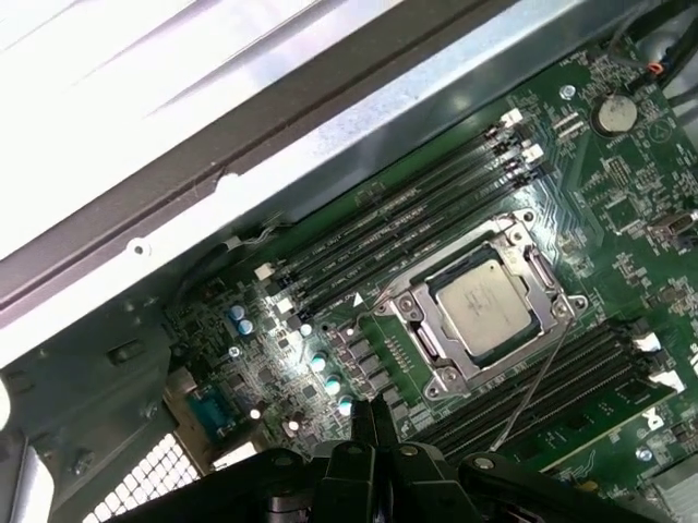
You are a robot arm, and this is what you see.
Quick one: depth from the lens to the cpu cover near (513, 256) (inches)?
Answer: Around 9.0 in
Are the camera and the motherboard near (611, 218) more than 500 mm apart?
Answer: No
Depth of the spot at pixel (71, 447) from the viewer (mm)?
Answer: Around 123 mm
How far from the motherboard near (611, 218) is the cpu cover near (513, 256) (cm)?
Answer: Around 6.1 cm
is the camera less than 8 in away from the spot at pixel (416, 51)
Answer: Yes
